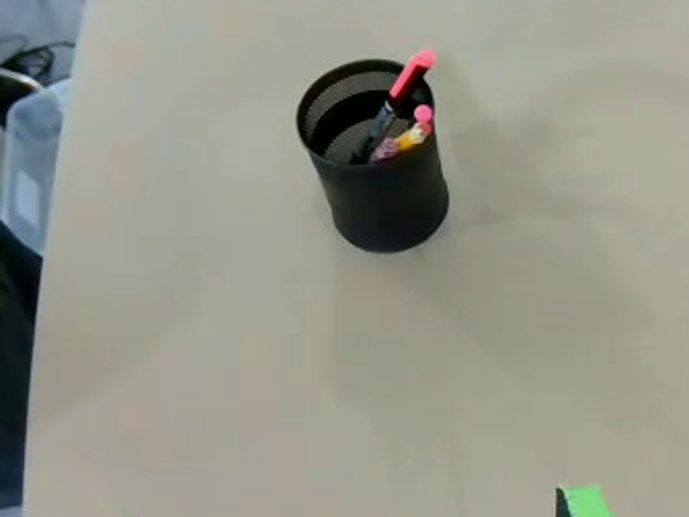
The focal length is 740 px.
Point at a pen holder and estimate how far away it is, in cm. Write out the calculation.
Location: (386, 204)
Edges: (343, 65), (415, 244)
Apparent size = sqrt((415 - 343)**2 + (244 - 65)**2) = 193 px
True size ~ 12.5 cm
Distance = focal length * true size / apparent size = 740 * 12.5 / 193 = 47.9 cm
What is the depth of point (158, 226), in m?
0.548
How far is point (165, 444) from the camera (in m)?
0.476
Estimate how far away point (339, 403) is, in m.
0.463
